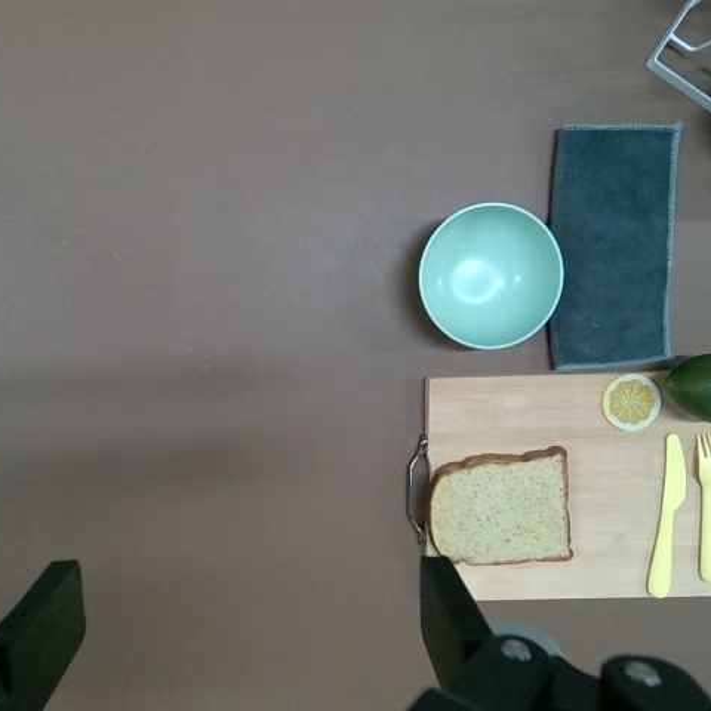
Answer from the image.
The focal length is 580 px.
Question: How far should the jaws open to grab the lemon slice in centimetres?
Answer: My estimate is 5.9cm.

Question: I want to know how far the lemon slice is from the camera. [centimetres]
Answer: 57.5cm.

